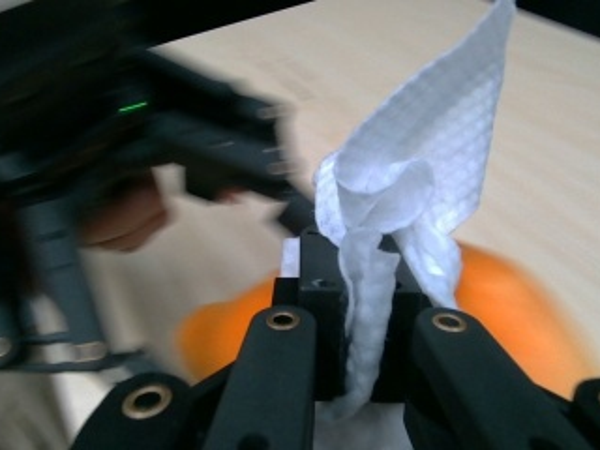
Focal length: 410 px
- I'd like the distance from the camera to the spot at pixel <355, 392>. I need it in inches. Leave out the unit.
= 3.0
- How much further from the lens than the spot at pixel <214, 173> is the spot at pixel <546, 265>? I need it in inches. Leave out the unit.
= 4.4
- Give me the depth of the spot at pixel <0, 182>. I need it in inches. Leave out the unit.
= 4.4
